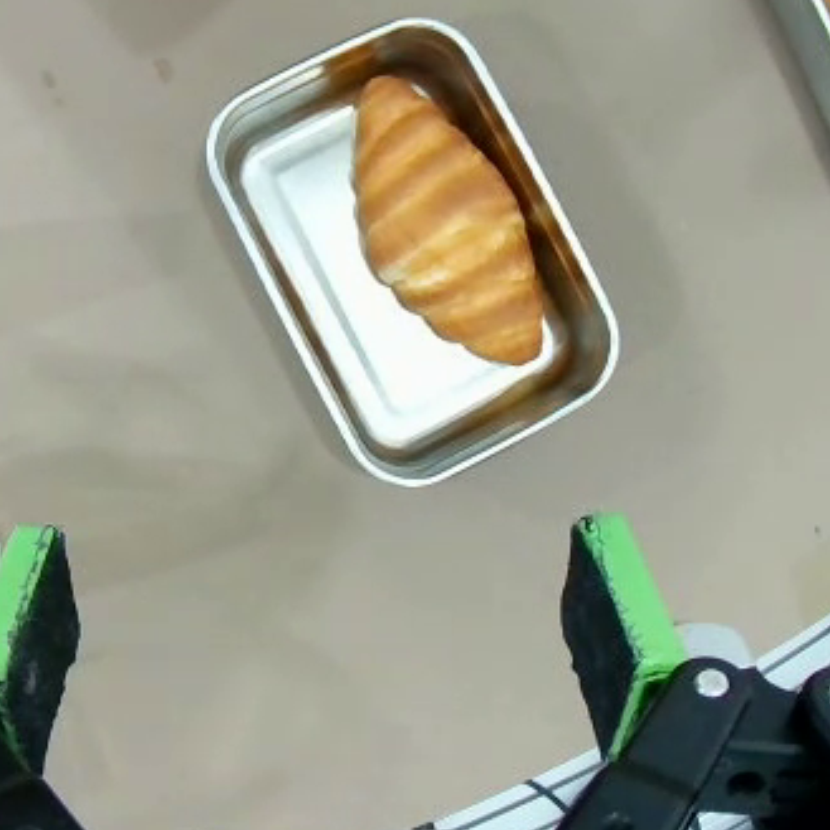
the bread at pixel (437, 210) observed depth (inches) = 15.4
physical length of the bread at pixel (437, 210) (inches) = 5.0
the container at pixel (422, 407) → the bread at pixel (437, 210) length (inches) = 3.8
object width the bread at pixel (437, 210) (inches) = 2.8
viewer distance to the container at pixel (422, 407) (inches) = 16.8
